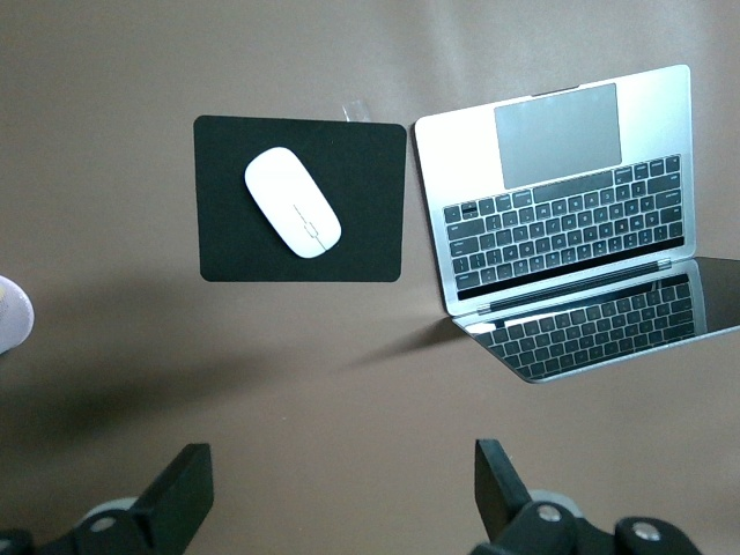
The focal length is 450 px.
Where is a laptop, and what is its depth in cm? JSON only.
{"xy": [559, 191], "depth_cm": 47.6}
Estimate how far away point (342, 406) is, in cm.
50.7
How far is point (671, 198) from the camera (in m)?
0.496
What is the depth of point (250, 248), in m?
0.456
